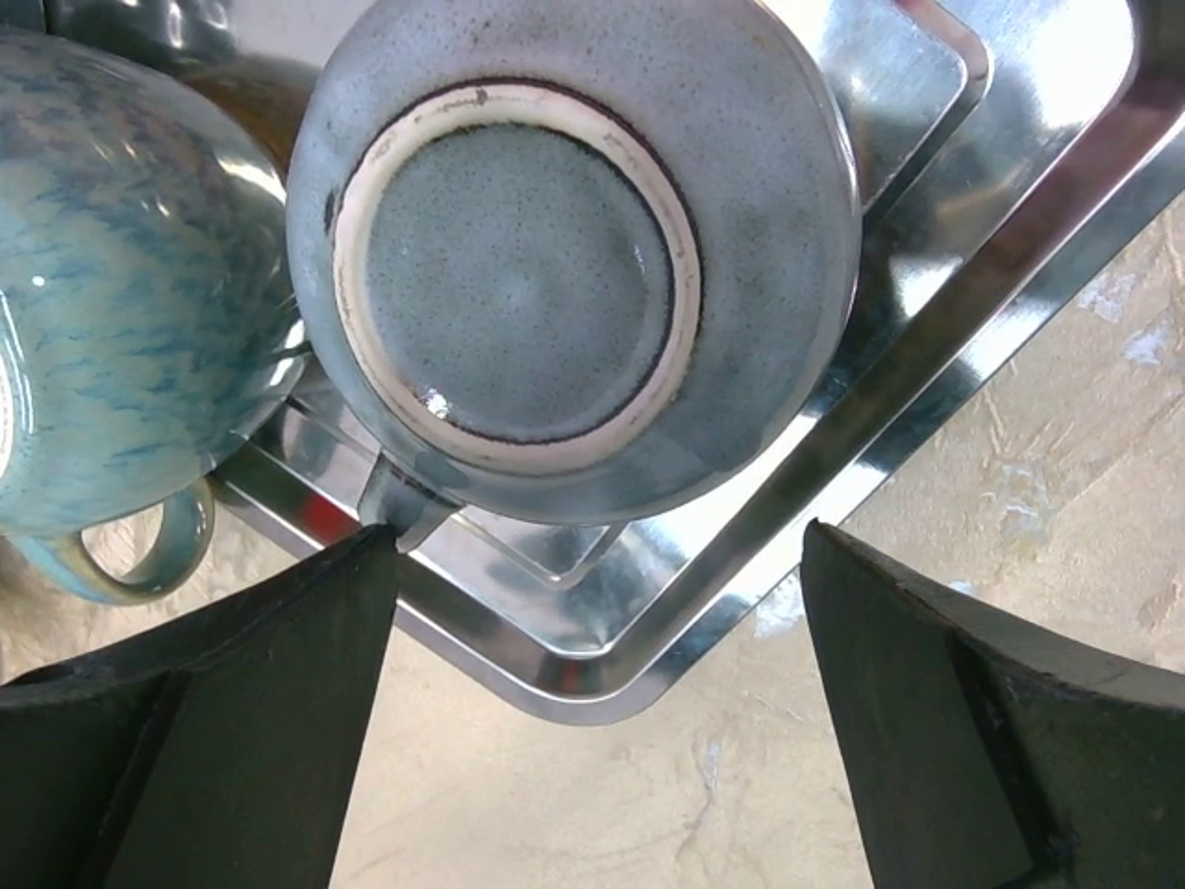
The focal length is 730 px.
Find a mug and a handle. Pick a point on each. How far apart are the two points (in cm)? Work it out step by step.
Mug: pixel (154, 332), depth ≈ 13.8 cm
Handle: pixel (63, 556), depth ≈ 17.6 cm
Difference across the image ≈ 6.7 cm
Depth difference = 17.6 - 13.8 = 3.8 cm
Straight-line distance = sqrt(difference across the image^2 + depth difference^2) = sqrt(6.7^2 + 3.8^2) = 7.7 cm
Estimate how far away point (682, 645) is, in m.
0.22
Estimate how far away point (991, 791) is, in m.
0.08
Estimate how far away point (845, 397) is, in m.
0.18
